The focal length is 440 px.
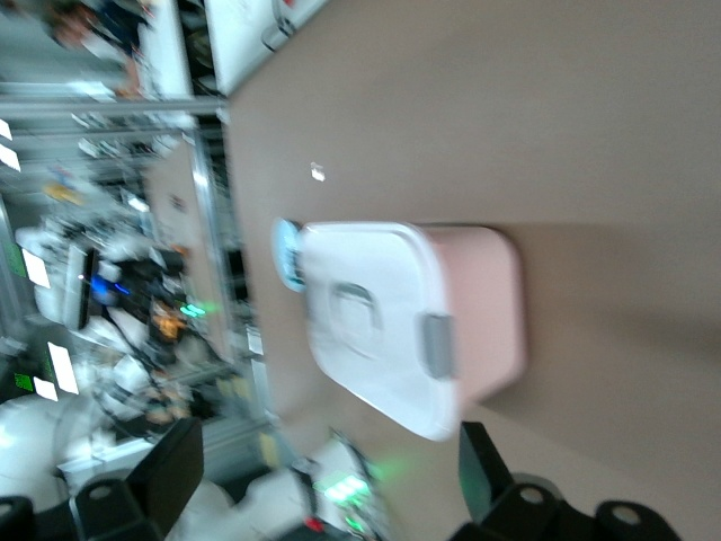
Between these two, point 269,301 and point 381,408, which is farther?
point 269,301

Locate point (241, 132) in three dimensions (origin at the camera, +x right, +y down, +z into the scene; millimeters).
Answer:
(-379, -436, 1353)

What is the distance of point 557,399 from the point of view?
496mm

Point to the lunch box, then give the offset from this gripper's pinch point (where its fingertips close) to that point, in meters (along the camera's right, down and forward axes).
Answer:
(382, 338), offset (0.033, 0.017, 0.344)

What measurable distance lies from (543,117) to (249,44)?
0.96m

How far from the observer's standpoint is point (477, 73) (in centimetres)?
50.8

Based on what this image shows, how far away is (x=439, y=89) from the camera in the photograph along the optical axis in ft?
1.86

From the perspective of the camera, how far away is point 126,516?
0.320ft

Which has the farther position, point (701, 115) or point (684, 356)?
point (684, 356)

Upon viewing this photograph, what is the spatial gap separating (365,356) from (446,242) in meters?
0.20

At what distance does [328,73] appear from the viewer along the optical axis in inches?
31.93

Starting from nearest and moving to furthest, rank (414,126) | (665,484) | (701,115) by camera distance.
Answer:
1. (701,115)
2. (665,484)
3. (414,126)

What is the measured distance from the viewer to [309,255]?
0.65 metres

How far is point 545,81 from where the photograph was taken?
1.425 ft

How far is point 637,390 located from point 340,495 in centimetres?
77.8

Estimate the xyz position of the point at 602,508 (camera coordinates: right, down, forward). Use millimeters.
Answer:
(55, 55, 100)

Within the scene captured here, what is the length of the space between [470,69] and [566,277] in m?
0.27

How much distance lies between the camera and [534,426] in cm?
53.2
